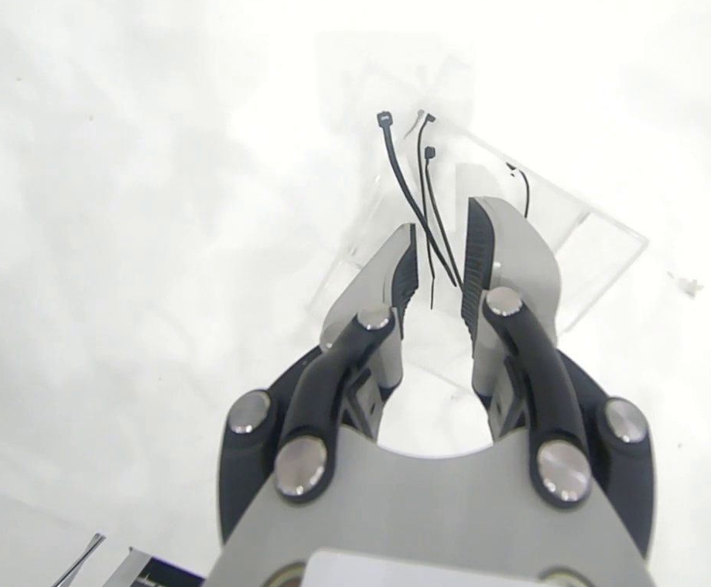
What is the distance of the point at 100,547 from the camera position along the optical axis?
5.981 feet

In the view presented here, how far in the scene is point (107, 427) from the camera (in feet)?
0.94

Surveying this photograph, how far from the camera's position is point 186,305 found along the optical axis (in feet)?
0.72

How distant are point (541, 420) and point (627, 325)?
0.14 metres

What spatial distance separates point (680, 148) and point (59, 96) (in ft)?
0.90

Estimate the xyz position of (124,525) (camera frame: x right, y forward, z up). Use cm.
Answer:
(-16.1, 34.4, -16.4)

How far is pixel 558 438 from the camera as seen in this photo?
0.201 feet

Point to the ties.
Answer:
[399,169]

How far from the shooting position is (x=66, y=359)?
26.2 cm

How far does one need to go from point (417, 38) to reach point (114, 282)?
0.20m

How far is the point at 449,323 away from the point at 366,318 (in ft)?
0.34

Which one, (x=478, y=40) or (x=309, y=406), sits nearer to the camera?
(x=309, y=406)

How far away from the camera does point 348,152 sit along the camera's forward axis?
0.496 feet

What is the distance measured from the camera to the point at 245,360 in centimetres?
23.2

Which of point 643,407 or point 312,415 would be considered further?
point 643,407

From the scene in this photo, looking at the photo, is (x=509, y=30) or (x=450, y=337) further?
(x=450, y=337)

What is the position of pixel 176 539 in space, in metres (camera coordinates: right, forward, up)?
(-0.125, 0.343, -0.177)

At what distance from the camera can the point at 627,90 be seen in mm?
104

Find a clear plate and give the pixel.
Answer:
(599,238)
